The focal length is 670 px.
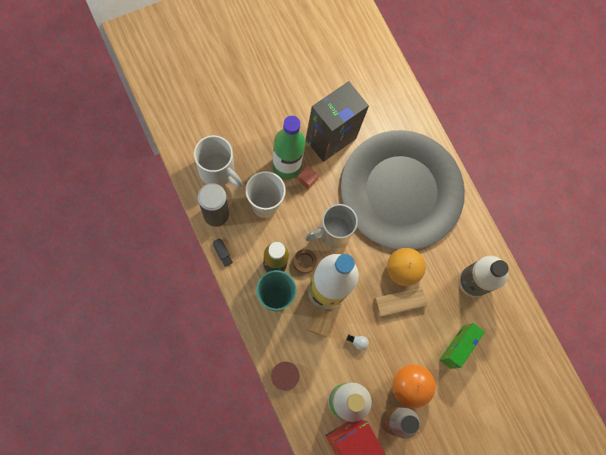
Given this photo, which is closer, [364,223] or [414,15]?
[364,223]

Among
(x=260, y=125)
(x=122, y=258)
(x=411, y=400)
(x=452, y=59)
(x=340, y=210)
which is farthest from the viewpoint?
(x=452, y=59)

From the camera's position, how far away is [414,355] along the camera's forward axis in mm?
1331

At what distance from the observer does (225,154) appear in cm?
139.0

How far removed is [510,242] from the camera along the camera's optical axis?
227.6 centimetres

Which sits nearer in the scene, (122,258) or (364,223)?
(364,223)

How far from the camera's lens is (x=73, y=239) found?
2.181 m

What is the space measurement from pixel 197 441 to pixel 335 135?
3.950 feet

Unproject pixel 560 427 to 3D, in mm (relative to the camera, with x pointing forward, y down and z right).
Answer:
(1316, 394, 509)

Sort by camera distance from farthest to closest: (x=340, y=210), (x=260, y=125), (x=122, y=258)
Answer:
(x=122, y=258) > (x=260, y=125) > (x=340, y=210)

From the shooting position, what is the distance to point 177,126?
141.3 centimetres

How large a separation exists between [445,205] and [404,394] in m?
0.403

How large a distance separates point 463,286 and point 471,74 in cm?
129.7

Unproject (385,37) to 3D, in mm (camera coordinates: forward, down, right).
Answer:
(1494, -425, 184)

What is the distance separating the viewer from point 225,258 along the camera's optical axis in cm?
134.1

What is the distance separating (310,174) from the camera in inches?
54.08

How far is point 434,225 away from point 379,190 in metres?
0.135

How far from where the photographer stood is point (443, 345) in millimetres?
1339

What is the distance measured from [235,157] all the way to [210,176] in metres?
0.104

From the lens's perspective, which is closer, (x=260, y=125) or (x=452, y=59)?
(x=260, y=125)

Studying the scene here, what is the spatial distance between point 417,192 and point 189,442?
1.146 m

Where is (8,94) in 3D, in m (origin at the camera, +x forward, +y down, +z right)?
(2.284, -0.456, -1.009)

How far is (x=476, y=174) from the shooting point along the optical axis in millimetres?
2326
